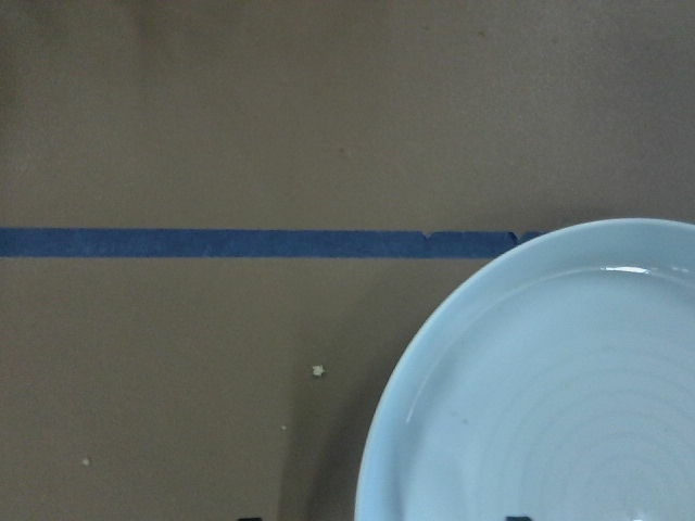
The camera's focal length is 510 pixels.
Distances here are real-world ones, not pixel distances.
range the point at 203,343 to the point at 266,402 ... 2.8 centimetres
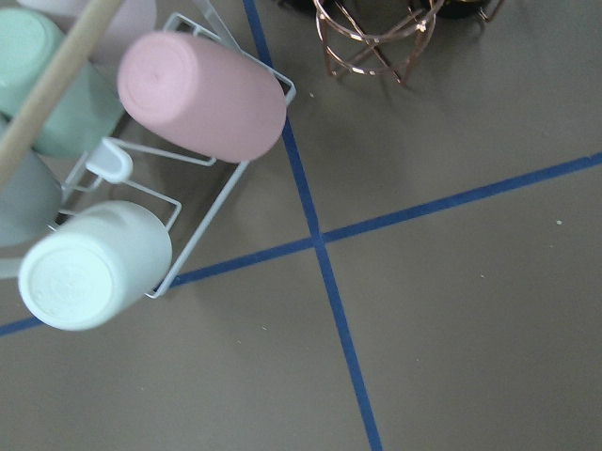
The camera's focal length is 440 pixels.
range the point at 239,95 to the point at 148,181 ... 17.3 centimetres
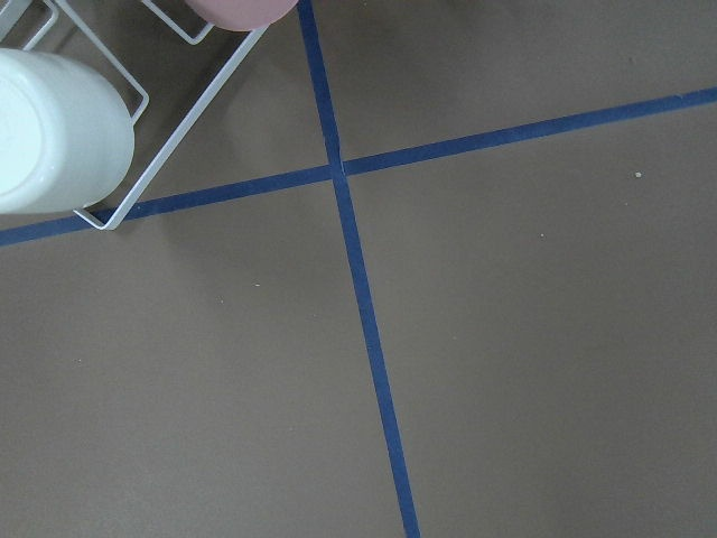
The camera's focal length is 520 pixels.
range the point at 683,213 to the point at 322,392 ... 27.3 centimetres
